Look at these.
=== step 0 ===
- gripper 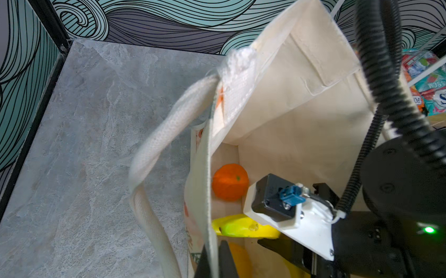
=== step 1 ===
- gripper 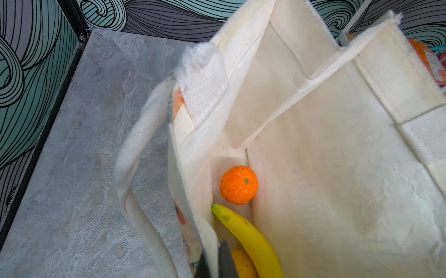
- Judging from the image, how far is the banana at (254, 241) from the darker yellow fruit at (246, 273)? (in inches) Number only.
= 1.7
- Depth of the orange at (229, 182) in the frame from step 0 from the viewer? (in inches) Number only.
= 12.8
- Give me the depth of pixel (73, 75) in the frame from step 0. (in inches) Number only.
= 16.4
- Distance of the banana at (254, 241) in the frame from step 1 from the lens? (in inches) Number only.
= 10.7
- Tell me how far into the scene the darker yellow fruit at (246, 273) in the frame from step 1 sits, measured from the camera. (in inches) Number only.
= 10.2
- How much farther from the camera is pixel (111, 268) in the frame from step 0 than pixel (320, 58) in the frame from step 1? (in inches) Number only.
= 5.4
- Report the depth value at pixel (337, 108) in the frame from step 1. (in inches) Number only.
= 7.3
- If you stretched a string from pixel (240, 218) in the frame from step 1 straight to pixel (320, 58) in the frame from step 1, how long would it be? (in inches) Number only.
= 9.3
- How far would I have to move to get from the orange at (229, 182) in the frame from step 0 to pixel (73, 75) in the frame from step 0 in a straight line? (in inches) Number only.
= 17.5
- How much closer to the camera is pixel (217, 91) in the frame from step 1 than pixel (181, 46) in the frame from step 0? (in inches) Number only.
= 17.4
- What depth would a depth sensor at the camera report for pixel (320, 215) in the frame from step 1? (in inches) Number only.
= 9.8
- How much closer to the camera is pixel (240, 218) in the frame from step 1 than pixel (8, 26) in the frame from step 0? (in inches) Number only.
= 2.2
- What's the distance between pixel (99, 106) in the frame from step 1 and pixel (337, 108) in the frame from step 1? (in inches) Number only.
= 17.3
